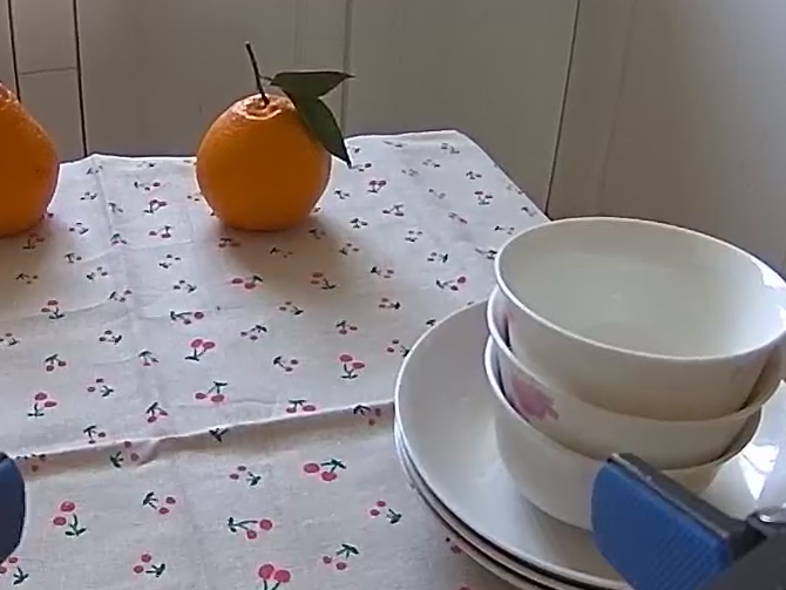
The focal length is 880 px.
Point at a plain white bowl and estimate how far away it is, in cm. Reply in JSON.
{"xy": [661, 320], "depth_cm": 31.7}
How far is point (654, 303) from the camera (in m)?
0.320
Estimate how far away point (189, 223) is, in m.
0.542
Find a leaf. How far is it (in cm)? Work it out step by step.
Location: (316, 114)
Edge pixels: (302, 94), (349, 164)
Size in the image = sqrt((349 - 302)^2 + (164 - 94)^2) = 84 px
Actual size: about 5.1 cm
Distance from the camera = focal length * actual size / size in the image = 880 * 5.1 / 84 = 53.4 cm
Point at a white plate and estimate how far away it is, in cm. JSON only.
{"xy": [446, 416], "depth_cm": 35.7}
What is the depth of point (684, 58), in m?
1.062
